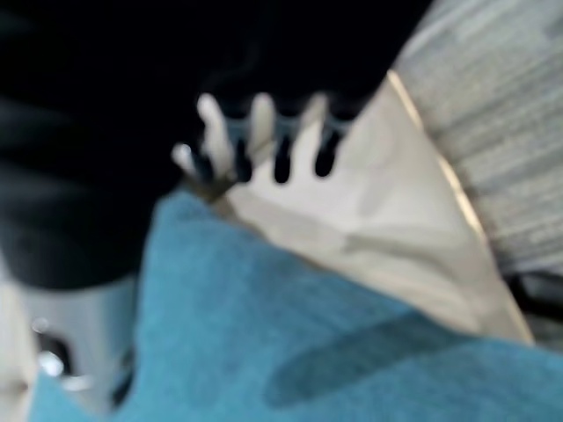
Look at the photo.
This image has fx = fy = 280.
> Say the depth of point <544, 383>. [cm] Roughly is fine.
10 centimeters
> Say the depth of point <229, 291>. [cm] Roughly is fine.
16 centimeters
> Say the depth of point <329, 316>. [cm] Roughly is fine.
14 centimeters
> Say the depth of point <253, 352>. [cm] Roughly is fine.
14 centimeters
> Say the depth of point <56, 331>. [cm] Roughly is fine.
6 centimeters
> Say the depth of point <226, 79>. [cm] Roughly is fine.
6 centimeters
